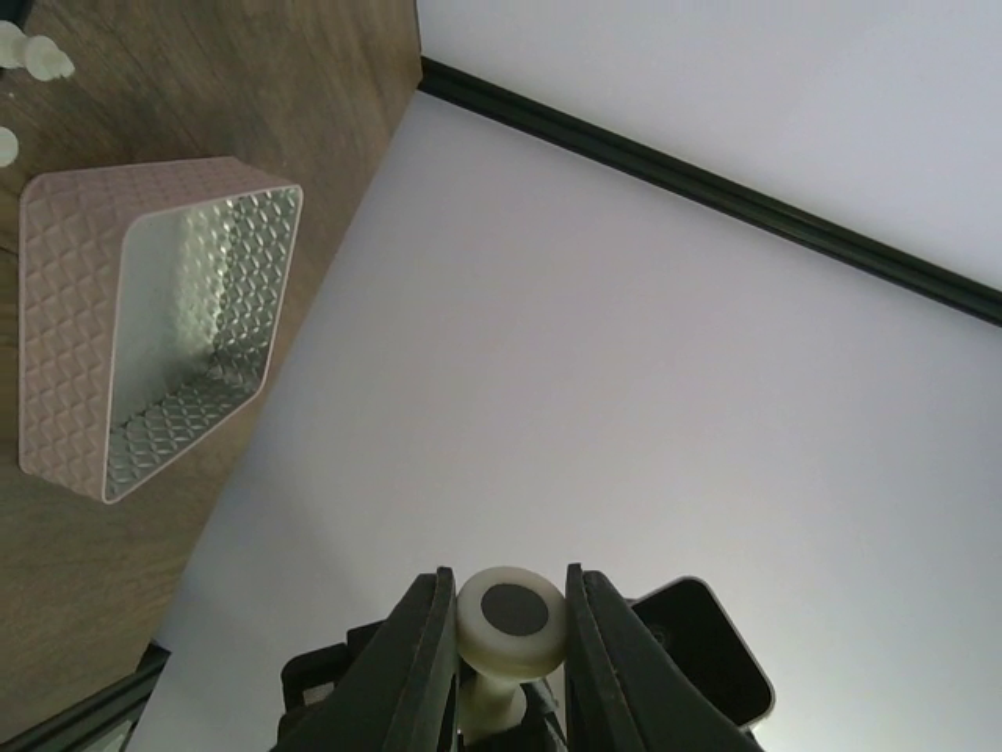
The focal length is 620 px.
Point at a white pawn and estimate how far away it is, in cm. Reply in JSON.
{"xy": [36, 54], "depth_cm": 18.8}
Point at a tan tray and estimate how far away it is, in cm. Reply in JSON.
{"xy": [154, 265], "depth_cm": 37.1}
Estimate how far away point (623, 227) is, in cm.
76.4
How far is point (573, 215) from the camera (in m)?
0.762
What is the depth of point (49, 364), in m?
0.300
